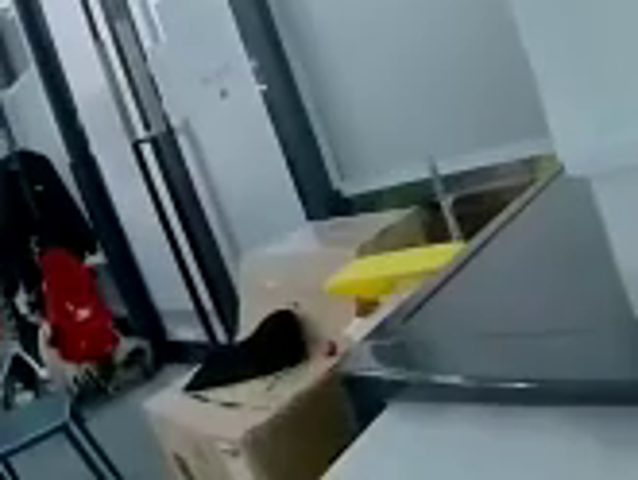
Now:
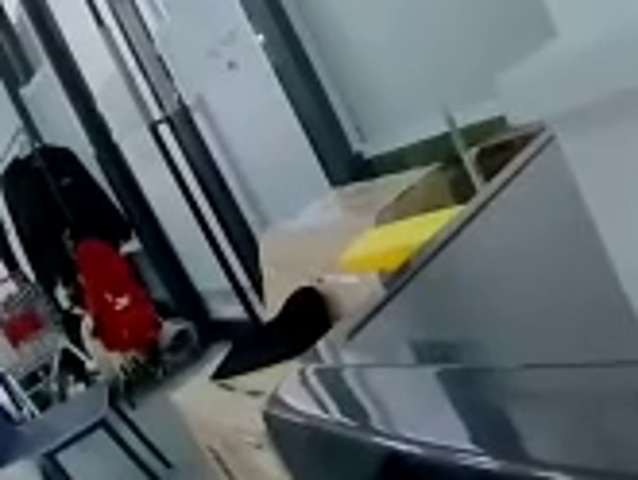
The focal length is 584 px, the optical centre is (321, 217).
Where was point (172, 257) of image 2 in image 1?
[135, 274]
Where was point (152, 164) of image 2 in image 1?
[129, 181]
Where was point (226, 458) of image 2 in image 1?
[193, 467]
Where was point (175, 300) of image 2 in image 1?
[134, 317]
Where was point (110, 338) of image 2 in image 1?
[66, 348]
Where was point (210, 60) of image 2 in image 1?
[203, 87]
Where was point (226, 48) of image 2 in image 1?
[220, 78]
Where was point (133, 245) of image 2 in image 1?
[98, 258]
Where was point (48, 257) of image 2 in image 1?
[13, 260]
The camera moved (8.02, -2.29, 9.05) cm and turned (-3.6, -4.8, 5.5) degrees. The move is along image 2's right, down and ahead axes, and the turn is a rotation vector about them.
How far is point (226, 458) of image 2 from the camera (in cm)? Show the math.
In image 1: (193, 467)
Lens distortion: too large to triangulate
Depth by eye ≈ 127.0 cm
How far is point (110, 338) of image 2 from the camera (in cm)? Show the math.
In image 1: (66, 348)
Lens distortion: too large to triangulate
Depth by eye ≈ 272.0 cm
